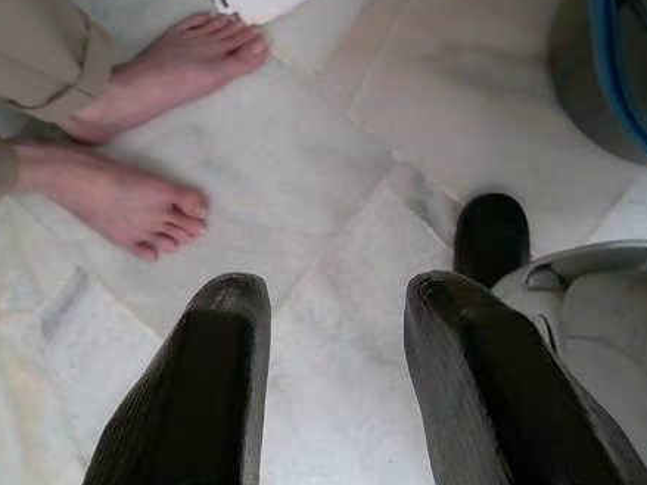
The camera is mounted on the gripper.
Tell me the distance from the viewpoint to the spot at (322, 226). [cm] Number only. 65.0
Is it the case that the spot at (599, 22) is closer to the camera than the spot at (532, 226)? yes
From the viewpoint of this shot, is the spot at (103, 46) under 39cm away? no
